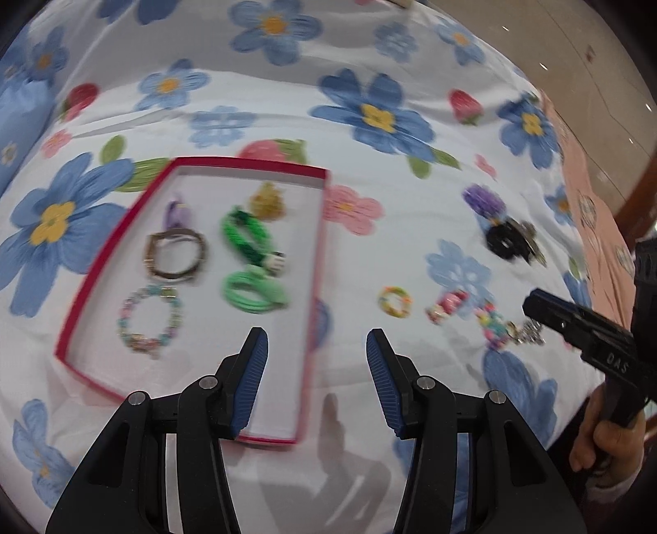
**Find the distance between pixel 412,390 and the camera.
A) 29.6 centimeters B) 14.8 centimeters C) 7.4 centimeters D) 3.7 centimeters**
C)

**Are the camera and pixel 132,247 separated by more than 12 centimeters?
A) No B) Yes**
B)

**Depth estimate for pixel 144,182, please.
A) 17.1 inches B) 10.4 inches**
B)

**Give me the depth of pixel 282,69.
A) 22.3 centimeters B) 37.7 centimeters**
B)

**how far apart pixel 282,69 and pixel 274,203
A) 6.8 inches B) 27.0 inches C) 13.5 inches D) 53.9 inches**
C)

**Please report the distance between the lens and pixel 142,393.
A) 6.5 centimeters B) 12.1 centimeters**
A)

